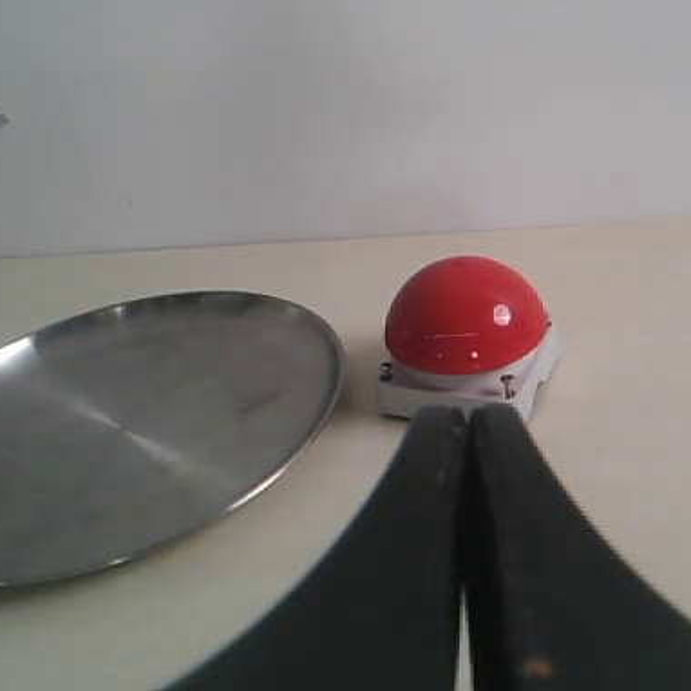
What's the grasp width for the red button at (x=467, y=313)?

8.7 cm.

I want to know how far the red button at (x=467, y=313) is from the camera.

46.5 cm.

